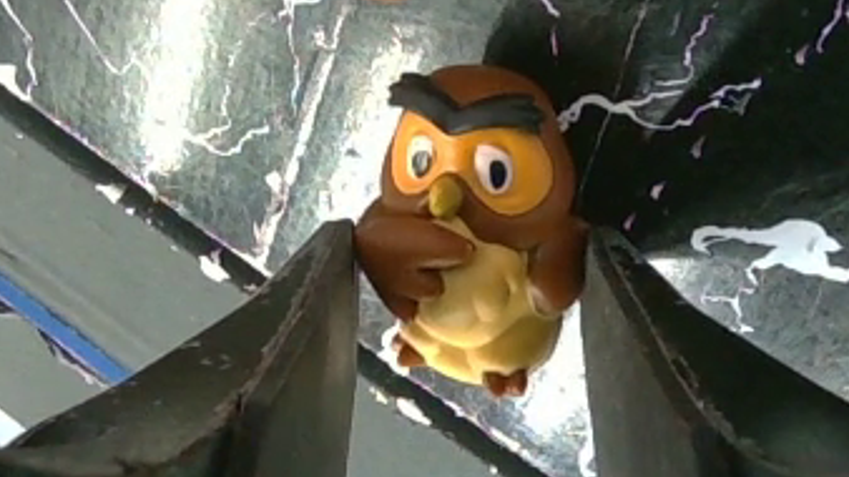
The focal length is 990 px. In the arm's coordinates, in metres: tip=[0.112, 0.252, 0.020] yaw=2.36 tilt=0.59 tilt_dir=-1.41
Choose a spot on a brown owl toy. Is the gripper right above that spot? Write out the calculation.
Brown owl toy: at (468, 244)
Going straight down, the gripper lands at: (470, 244)
Error right in the picture ≈ 0.009 m
Error up in the picture ≈ 0.013 m
Picture right, in the arm's axes = (cos(yaw), sin(yaw)) = (cos(2.36), sin(2.36)) = (-0.710, 0.704)
Picture up, in the arm's axes = (-sin(yaw), cos(yaw)) = (-0.704, -0.710)
Move = error right × picture right + error up × picture up = 0.009 × (-0.710, 0.704) + 0.013 × (-0.704, -0.710) = (-0.016, -0.003) m
Target = tip + move = (0.112, 0.252) + (-0.016, -0.003) = (0.096, 0.249) m
Length of the move = √((-0.016)² + (-0.003)²) = 0.016 m
Lined up (within 0.02 m)? 0.016 < 0.02, so yes
